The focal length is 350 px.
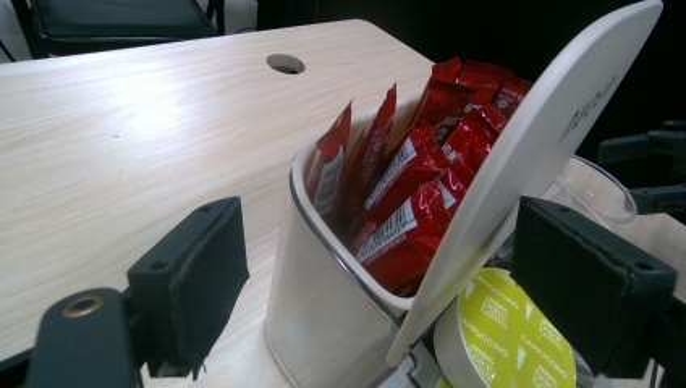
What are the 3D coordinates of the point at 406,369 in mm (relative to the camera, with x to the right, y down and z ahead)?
(20, 54, 109)

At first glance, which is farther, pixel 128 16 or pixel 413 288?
pixel 128 16

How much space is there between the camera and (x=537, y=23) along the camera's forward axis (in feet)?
2.54

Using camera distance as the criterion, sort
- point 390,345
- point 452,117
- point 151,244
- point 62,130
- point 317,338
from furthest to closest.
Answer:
point 62,130 → point 151,244 → point 452,117 → point 317,338 → point 390,345

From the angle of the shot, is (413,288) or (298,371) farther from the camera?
(298,371)

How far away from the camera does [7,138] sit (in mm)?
266

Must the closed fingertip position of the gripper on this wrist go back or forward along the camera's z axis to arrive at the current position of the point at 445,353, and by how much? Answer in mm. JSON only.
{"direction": "forward", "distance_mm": 20}

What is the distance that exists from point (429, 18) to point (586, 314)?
3.513 feet

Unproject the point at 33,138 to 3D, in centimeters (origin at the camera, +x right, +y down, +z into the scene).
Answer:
(-24.2, -4.4, 27.2)

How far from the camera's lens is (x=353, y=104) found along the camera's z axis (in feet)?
1.40

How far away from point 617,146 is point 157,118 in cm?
44.7

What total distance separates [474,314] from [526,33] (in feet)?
2.85

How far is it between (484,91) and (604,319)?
151mm

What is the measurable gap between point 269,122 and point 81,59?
199 millimetres

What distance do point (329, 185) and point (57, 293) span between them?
0.19m

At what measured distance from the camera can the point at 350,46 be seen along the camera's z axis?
1.753 feet

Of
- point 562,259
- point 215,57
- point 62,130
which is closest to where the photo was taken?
point 562,259

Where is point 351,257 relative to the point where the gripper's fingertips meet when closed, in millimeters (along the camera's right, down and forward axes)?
(-7, 12, -5)

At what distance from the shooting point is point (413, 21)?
3.375 feet

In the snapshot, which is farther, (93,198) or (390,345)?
(93,198)

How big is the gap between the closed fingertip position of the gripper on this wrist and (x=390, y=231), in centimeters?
1.4

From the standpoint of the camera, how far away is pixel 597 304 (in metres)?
0.06

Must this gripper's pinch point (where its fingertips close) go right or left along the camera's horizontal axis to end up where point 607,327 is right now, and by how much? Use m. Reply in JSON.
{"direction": "right", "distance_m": 0.038}

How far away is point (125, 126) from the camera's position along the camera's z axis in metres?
0.30

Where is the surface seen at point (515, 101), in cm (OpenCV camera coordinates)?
(9.4, -5.1, 19.2)

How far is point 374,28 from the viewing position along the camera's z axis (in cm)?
61.1

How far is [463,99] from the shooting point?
6.89 inches
